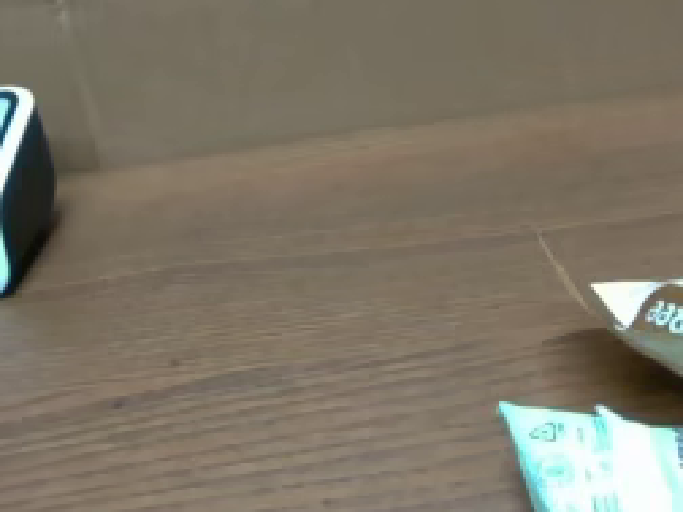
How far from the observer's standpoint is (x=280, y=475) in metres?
0.35

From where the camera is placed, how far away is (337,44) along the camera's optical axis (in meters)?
0.60

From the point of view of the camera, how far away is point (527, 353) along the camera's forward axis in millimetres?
398

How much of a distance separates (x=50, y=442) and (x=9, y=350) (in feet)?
0.28

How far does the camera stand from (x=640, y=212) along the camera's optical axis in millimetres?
486

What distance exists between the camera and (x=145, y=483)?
358mm

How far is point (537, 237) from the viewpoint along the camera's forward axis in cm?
48.1

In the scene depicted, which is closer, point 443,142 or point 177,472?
point 177,472

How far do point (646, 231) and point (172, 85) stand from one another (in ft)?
1.09

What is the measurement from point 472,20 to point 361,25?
7.6cm

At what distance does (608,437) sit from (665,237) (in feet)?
0.63

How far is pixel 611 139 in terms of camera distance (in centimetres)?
57.0

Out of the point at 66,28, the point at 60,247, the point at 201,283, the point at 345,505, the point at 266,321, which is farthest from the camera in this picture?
the point at 66,28

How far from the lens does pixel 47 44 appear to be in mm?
594

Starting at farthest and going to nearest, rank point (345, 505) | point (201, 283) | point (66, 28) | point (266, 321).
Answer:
point (66, 28) > point (201, 283) > point (266, 321) > point (345, 505)

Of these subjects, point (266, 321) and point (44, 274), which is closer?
point (266, 321)

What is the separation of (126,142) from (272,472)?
35.1 cm

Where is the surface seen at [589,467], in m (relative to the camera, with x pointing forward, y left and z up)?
(0.294, -0.078, -0.067)

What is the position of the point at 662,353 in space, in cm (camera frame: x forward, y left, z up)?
(33.1, -11.5, -3.4)

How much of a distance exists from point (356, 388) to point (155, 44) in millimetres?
320

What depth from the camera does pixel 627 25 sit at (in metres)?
0.60

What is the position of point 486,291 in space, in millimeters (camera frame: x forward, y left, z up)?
(442, -70, -16)

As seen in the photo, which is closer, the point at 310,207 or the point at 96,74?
the point at 310,207
